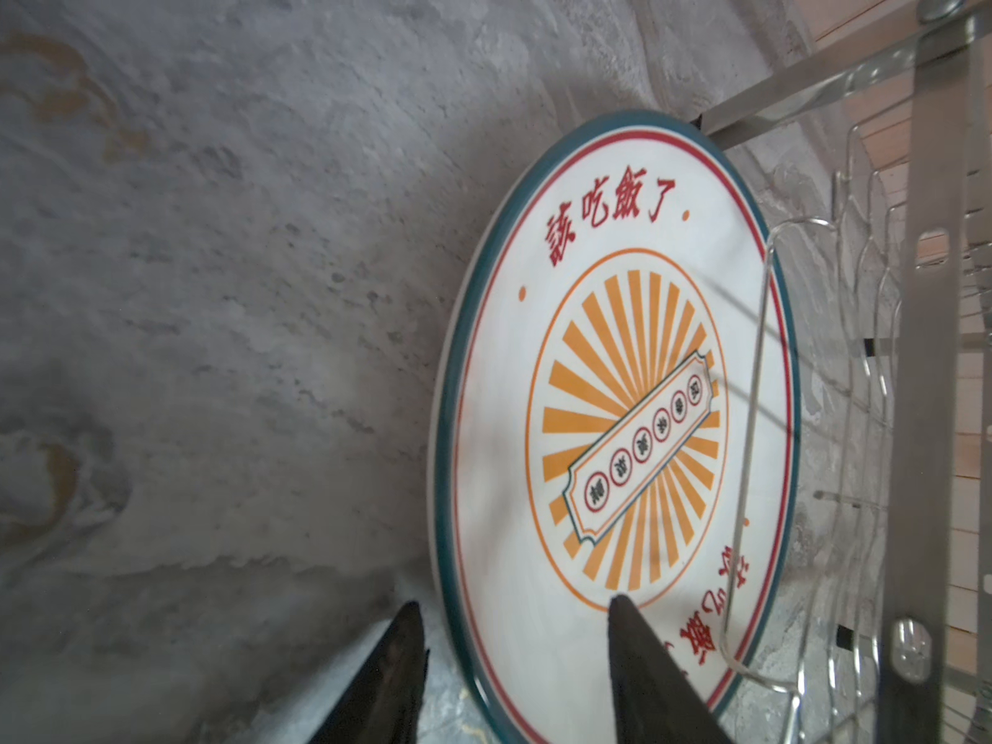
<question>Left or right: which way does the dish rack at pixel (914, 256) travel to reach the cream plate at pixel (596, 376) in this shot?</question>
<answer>Left</answer>
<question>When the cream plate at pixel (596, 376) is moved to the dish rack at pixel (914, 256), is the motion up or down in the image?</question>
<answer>Up</answer>
